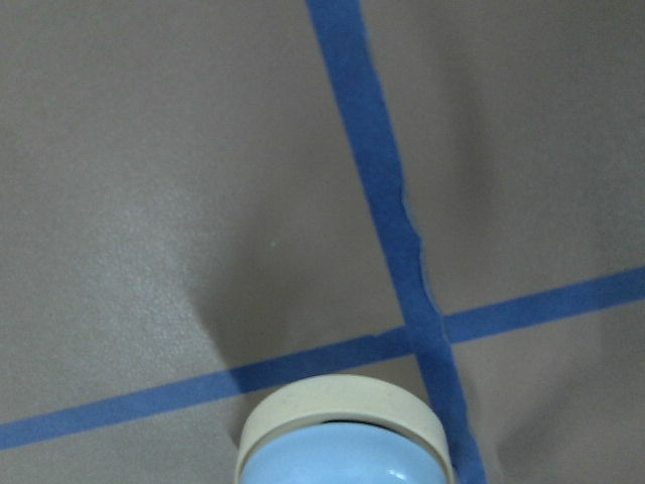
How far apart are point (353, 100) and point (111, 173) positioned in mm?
64

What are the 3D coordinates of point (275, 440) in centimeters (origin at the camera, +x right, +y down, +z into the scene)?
(-1.2, 5.2, 12.4)

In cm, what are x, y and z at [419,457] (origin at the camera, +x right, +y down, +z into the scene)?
(2.5, 5.5, 12.0)

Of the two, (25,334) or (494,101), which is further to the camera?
(25,334)

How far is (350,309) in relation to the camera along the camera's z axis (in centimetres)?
13.6

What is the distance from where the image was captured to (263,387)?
149 mm

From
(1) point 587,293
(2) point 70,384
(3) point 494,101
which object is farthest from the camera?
(2) point 70,384

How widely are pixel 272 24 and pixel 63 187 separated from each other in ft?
0.225

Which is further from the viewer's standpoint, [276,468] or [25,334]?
[25,334]

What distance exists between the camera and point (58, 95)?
11.1cm

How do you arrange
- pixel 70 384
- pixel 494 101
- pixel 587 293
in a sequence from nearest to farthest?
pixel 494 101 < pixel 587 293 < pixel 70 384

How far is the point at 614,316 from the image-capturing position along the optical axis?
134mm

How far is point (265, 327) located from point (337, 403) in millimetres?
31

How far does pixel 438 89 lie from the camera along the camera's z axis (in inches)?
4.25

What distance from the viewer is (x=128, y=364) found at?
14.8 centimetres

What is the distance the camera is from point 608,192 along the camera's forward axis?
11.7cm

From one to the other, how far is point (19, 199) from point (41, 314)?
3.7cm

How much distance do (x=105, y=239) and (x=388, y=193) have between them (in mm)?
78

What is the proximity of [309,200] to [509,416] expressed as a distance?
0.098m

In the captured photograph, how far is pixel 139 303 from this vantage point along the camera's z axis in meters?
0.138

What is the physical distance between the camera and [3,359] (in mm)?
149

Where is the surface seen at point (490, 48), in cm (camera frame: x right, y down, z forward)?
(3.7, -4.3, 10.4)

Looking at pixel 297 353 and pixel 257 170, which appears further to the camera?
pixel 297 353
